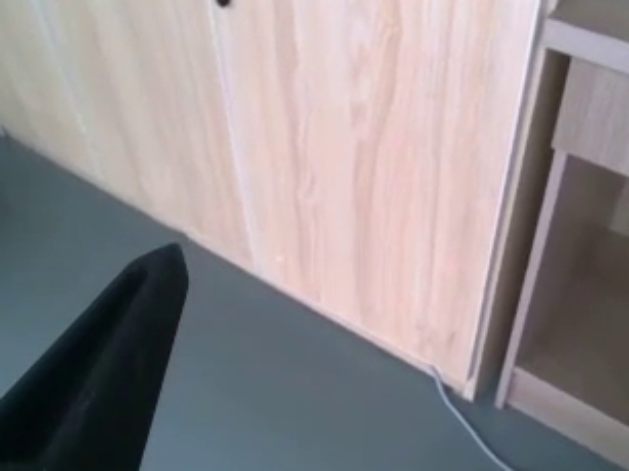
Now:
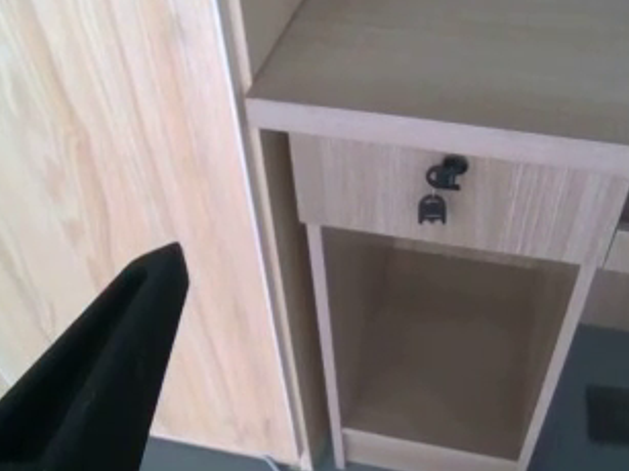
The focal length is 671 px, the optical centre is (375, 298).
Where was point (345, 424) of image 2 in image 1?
[518, 363]
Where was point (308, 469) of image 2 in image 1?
[469, 398]
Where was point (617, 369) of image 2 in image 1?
out of view
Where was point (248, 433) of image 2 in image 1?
[431, 342]
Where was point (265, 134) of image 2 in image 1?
[550, 54]
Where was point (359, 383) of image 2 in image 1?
[540, 334]
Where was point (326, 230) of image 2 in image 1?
[571, 160]
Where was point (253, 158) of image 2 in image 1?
[532, 75]
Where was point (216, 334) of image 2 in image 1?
[439, 237]
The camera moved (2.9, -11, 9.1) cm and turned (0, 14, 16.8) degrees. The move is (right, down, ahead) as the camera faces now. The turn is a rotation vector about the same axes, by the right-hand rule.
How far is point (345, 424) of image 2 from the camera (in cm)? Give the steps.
In image 1: (518, 363)
Lens distortion: small
With the camera's turn undone = (518, 363) rotated by (0, -14, -16.8) degrees = (367, 342)
Disparity in y = 342 - 424 = -82 px
Pixels from centre = 342 - 298 = 44 px
Depth = (focal length × move down - pixels from centre × move ahead) / disparity = (671 × (-11) - 44 × 9.1) / (-82) = (-7381 - 400.4) / (-82) = -7781.4 / (-82) = 94.9 cm
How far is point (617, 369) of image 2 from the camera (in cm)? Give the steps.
In image 1: out of view, so can't triangulate
Depth ≈ 115.1 cm
